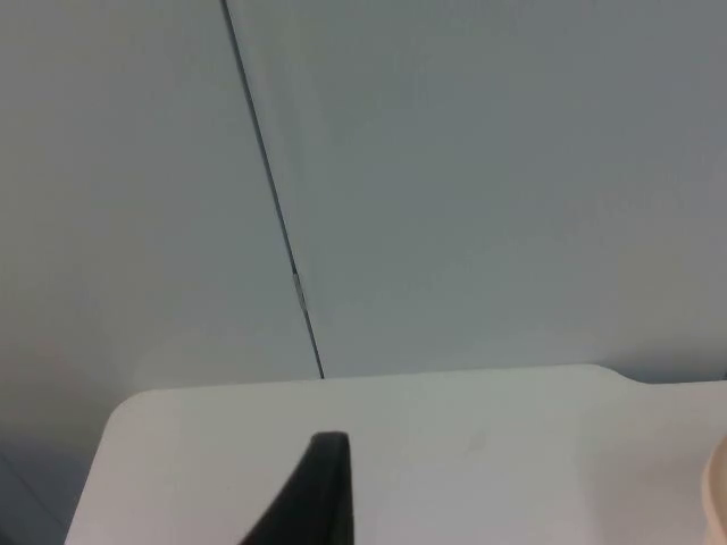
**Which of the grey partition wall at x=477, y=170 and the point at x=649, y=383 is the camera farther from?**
When the grey partition wall at x=477, y=170 and the point at x=649, y=383 are compared by camera distance, the farther is the point at x=649, y=383.

